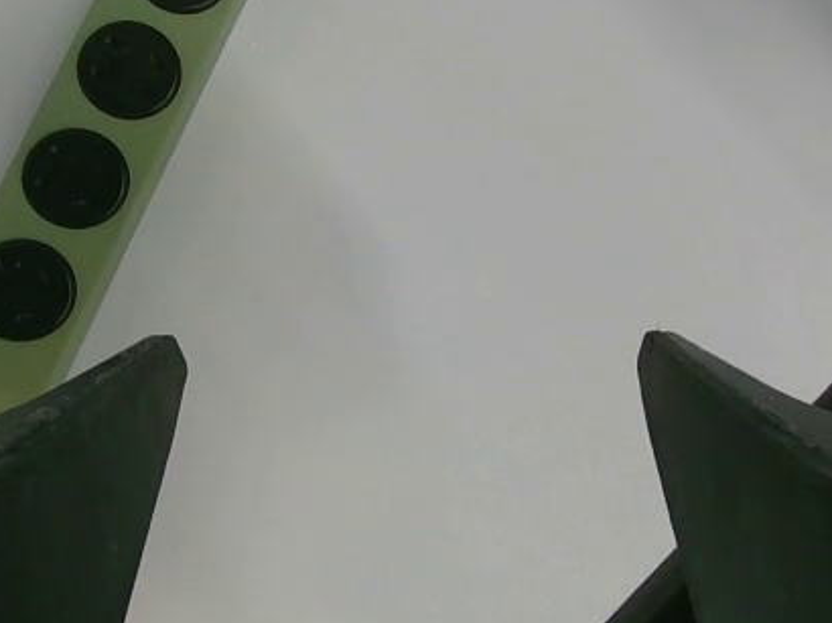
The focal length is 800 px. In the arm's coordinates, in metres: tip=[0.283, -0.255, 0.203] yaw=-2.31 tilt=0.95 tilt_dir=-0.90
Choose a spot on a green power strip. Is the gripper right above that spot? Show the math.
Green power strip: pixel (37, 268)
Where the gripper would land: (310, 325)
Offset right in the picture ≈ -0.102 m
Offset up in the picture ≈ 0.023 m
Picture right, in the arm's axes = (cos(yaw), sin(yaw)) = (cos(-2.31), sin(-2.31)) = (-0.674, -0.739)
Picture up, in the arm's axes = (-sin(yaw), cos(yaw)) = (0.739, -0.674)
Move = offset right * picture right + offset up * picture up = -0.102 * (-0.674, -0.739) + 0.023 * (0.739, -0.674) = (0.086, 0.060) m
Target = tip + move = (0.283, -0.255) + (0.086, 0.060) = (0.369, -0.195) m
Distance to move = sqrt(0.086^2 + 0.060^2) = 0.105 m
Lined up (within 0.02 m)? 0.105 >= 0.02, so no
